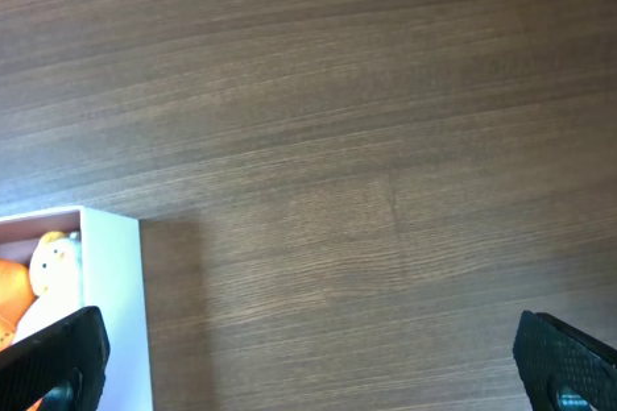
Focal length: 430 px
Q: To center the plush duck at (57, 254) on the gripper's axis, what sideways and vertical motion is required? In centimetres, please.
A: left 22.1 cm, down 13.7 cm
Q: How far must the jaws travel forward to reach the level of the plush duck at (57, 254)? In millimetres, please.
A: ~219 mm
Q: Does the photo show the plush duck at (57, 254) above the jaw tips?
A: yes
